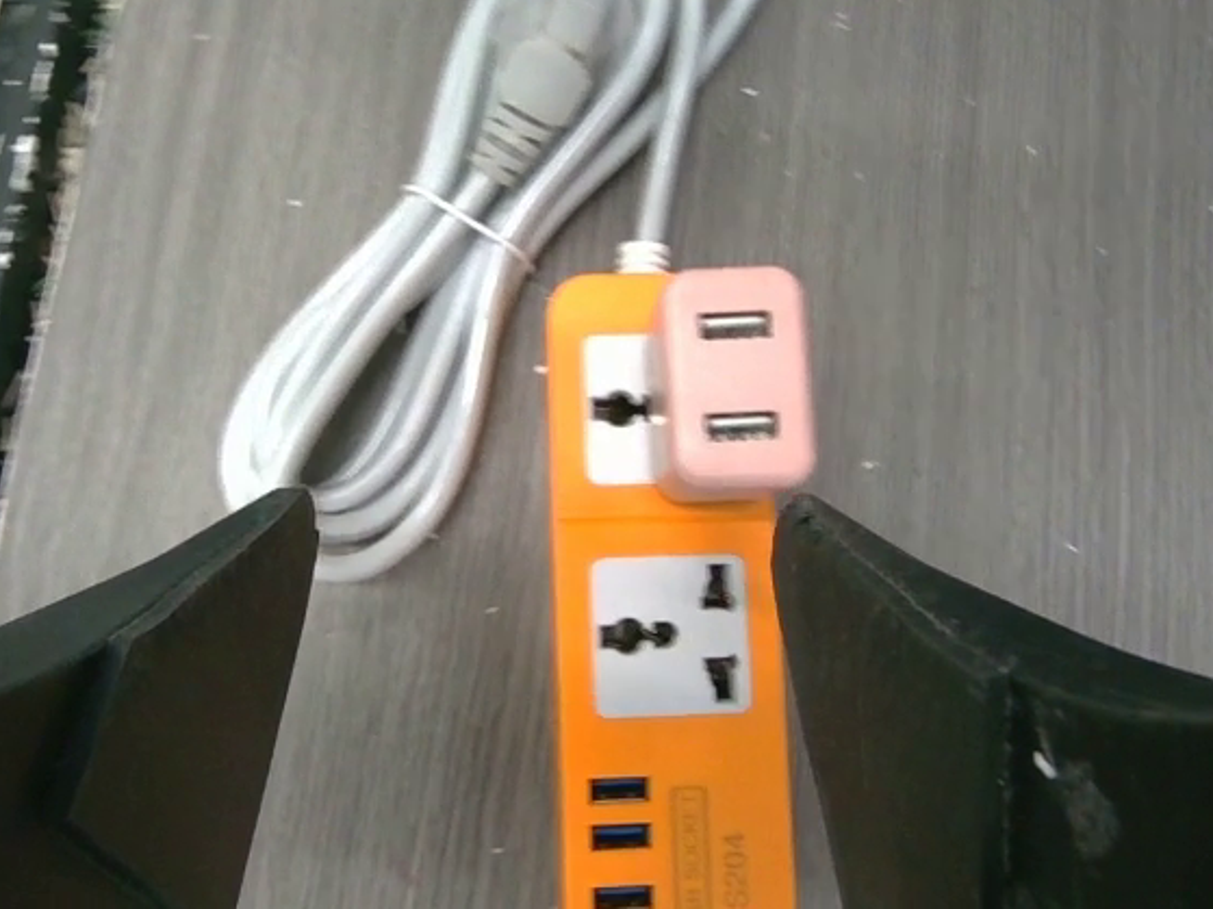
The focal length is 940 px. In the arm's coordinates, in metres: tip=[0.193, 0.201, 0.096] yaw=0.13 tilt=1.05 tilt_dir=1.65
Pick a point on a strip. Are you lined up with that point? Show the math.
Strip: at (667, 714)
Going straight down, the gripper lands at: (513, 531)
Offset right in the picture ≈ 0.031 m
Offset up in the picture ≈ -0.039 m
Picture right, in the arm's axes = (cos(yaw), sin(yaw)) = (cos(0.13), sin(0.13)) = (0.992, 0.130)
Picture up, in the arm's axes = (-sin(yaw), cos(yaw)) = (-0.130, 0.992)
Move = offset right × picture right + offset up × picture up = 0.031 × (0.992, 0.130) + (-0.039) × (-0.130, 0.992) = (0.036, -0.035) m
Goal = tip + move = (0.193, 0.201) + (0.036, -0.035) = (0.229, 0.166) m
Length of the move = √(0.036² + (-0.035)²) = 0.050 m
Lined up (within 0.02 m)? 0.050 ≥ 0.02, so no
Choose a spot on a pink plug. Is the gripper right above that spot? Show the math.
Pink plug: at (738, 385)
Going straight down, the gripper lands at: (513, 531)
Offset right in the picture ≈ 0.036 m
Offset up in the picture ≈ 0.022 m
Picture right, in the arm's axes = (cos(yaw), sin(yaw)) = (cos(0.13), sin(0.13)) = (0.992, 0.130)
Picture up, in the arm's axes = (-sin(yaw), cos(yaw)) = (-0.130, 0.992)
Move = offset right × picture right + offset up × picture up = 0.036 × (0.992, 0.130) + 0.022 × (-0.130, 0.992) = (0.033, 0.027) m
Goal = tip + move = (0.193, 0.201) + (0.033, 0.027) = (0.226, 0.228) m
Length of the move = √(0.033² + 0.027²) = 0.043 m
Lined up (within 0.02 m)? 0.043 ≥ 0.02, so no
